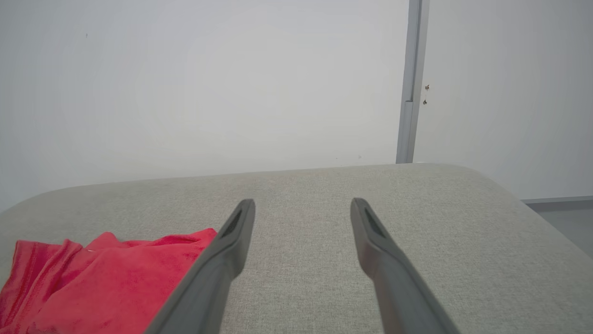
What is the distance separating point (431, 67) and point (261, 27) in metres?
0.45

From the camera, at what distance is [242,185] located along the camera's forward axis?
443 millimetres

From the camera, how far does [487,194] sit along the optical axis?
356 millimetres

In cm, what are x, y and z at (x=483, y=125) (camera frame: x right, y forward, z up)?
(54.7, 67.5, 12.1)

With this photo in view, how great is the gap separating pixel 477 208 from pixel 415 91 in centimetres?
39.2

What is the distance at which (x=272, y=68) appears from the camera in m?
0.58

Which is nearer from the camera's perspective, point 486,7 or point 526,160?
point 486,7

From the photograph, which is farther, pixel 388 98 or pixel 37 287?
pixel 388 98

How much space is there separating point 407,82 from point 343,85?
16.4 centimetres

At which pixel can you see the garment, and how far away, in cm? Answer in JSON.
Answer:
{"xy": [102, 280], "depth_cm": 20.9}

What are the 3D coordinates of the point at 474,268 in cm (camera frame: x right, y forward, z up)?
(18.3, 23.7, -10.5)

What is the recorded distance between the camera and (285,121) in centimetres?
64.5

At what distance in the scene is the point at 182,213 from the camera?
378mm

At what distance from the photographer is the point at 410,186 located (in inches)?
15.41

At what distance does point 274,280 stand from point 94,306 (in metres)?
0.16

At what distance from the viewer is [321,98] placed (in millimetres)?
611

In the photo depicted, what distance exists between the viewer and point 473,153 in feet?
2.34
